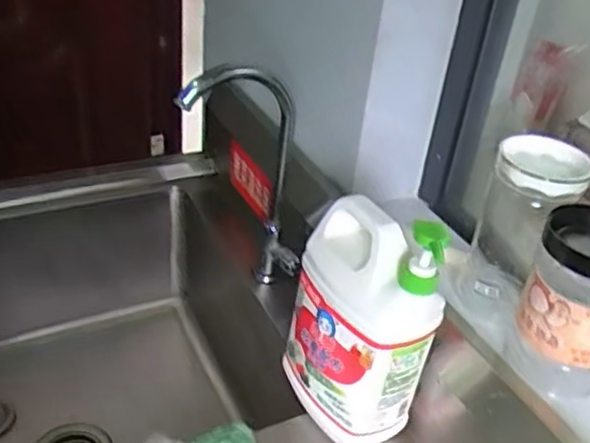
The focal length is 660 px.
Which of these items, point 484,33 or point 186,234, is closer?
point 484,33

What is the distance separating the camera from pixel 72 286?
1105 mm

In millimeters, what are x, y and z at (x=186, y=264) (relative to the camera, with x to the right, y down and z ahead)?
(-186, 74, 1140)

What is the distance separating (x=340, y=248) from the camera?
0.63 meters

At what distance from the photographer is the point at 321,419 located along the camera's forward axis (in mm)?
674

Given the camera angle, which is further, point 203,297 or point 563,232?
point 203,297

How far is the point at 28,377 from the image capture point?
1.01 m

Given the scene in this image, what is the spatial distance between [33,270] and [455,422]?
70.6cm

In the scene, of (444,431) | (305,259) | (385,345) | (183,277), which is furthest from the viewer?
(183,277)

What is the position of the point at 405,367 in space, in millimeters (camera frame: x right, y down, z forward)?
(102, 136, 613)

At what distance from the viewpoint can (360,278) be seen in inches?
23.69

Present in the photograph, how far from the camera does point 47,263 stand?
106.8 cm

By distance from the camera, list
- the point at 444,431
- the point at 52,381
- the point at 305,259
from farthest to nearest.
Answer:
the point at 52,381 → the point at 444,431 → the point at 305,259

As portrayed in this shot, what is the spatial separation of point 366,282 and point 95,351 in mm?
618

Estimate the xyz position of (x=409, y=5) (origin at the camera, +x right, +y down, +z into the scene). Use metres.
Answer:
(0.126, -0.237, 0.732)

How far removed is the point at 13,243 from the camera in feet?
3.38

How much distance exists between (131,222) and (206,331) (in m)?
0.27

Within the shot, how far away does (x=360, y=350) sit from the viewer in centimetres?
60.1

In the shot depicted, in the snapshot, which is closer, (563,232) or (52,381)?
(563,232)

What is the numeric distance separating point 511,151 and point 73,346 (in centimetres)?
75.3

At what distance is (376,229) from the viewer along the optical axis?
0.60 m

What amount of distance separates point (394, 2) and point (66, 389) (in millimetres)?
731

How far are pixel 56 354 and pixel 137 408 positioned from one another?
156 mm
